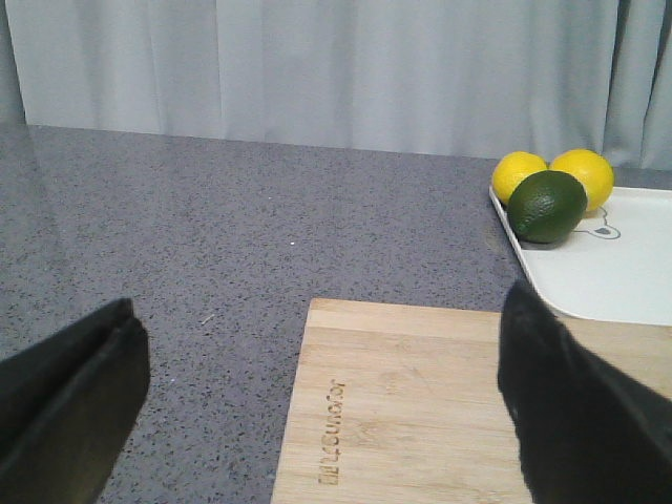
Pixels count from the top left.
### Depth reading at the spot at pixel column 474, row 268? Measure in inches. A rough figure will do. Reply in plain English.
The spot at pixel column 474, row 268 sits about 19 in away.

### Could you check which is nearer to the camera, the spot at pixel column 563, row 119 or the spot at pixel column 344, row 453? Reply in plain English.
It looks like the spot at pixel column 344, row 453 is nearer.

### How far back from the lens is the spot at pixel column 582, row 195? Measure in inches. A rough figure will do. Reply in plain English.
About 19 in.

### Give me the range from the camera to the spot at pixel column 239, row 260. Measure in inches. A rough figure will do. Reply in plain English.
I'd say 18 in.

